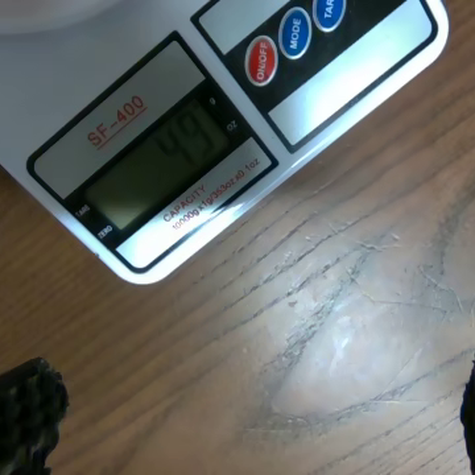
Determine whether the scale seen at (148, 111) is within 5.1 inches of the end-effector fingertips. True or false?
True.

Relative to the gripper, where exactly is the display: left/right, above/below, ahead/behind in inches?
1.2 inches left, then 1.3 inches up, then 3.0 inches forward.

